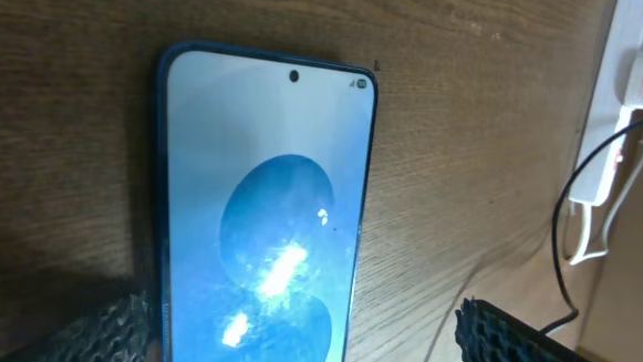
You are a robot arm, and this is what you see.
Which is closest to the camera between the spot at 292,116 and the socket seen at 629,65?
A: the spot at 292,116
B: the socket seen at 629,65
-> A
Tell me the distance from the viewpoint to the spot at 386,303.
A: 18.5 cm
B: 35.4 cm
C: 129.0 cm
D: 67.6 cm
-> A
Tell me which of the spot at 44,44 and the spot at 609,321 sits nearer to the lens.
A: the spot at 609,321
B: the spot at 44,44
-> B
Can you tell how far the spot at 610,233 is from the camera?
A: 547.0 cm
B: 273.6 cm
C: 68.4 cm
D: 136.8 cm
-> C
